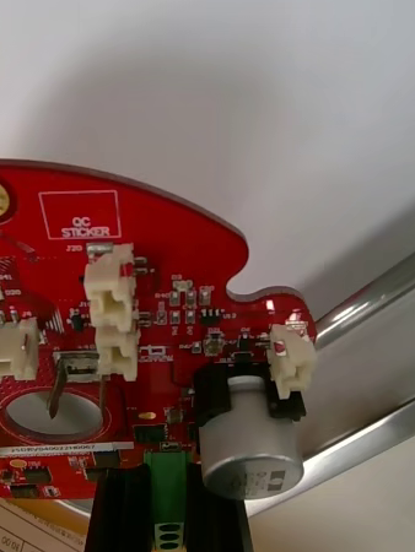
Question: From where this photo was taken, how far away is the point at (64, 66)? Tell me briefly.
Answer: Approximately 9.3cm.

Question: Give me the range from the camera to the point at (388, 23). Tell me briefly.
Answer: Around 9.3cm.

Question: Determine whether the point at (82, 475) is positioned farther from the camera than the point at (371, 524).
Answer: no

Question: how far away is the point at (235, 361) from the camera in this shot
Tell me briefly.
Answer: Approximately 9.3cm.

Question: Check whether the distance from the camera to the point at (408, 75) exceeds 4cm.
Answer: yes

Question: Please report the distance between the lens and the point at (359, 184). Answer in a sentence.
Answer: Its depth is about 11.1cm.

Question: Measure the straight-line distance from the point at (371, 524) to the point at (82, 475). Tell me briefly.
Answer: Roughly 12.9cm.

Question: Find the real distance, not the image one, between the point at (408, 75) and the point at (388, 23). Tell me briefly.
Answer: approx 1.1cm

